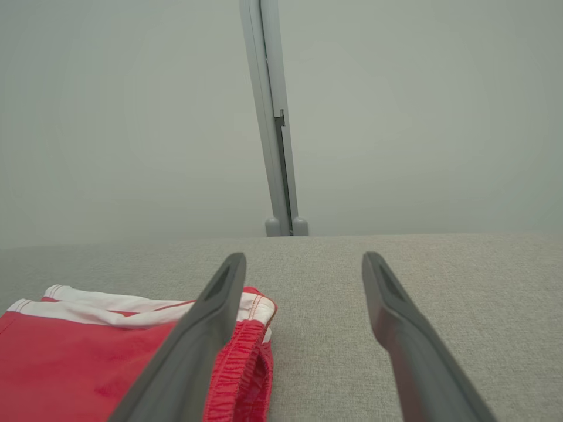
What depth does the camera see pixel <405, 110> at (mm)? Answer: Roughly 595 mm.
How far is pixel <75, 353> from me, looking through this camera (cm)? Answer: The camera is 24.3 cm from pixel <75, 353>.
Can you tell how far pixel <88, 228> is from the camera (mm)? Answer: Its depth is about 887 mm.
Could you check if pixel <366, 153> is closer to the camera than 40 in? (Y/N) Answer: Y
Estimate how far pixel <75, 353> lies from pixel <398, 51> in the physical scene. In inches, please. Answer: They're about 26.0 in apart.
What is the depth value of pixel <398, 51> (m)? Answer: Maybe 0.556 m.
